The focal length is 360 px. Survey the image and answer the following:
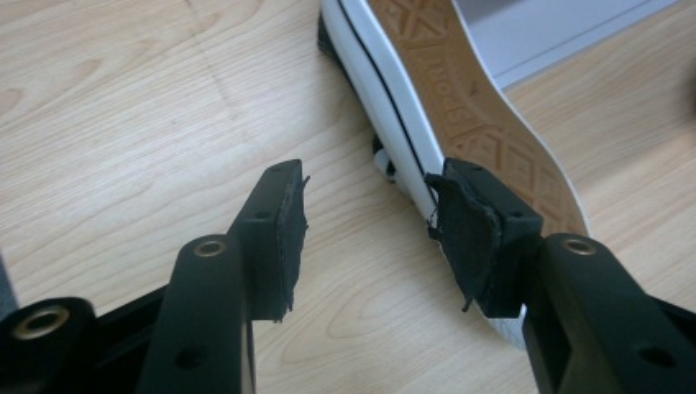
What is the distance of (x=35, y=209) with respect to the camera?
0.21 metres

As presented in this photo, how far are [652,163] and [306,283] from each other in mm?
257

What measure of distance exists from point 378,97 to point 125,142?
0.16 meters

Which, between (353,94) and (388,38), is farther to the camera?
(353,94)

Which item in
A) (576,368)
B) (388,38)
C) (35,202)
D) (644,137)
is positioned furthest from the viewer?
(644,137)

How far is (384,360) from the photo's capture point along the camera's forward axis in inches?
8.21

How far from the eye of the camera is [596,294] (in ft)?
0.20

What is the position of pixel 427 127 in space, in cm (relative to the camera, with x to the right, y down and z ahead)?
(3.7, -3.2, 16.4)

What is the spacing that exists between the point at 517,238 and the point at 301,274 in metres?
0.16

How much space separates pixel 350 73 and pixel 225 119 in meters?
0.10

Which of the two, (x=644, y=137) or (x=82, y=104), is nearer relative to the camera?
(x=82, y=104)

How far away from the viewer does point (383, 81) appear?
17.0 cm

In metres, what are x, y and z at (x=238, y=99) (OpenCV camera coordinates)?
(-0.073, -0.065, 0.236)

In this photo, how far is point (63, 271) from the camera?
0.20 metres

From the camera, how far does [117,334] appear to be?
66 mm

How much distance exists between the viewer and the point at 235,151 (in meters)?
0.23

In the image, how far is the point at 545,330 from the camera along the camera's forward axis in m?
0.07

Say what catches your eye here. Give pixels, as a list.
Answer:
- shoe sole (483, 123)
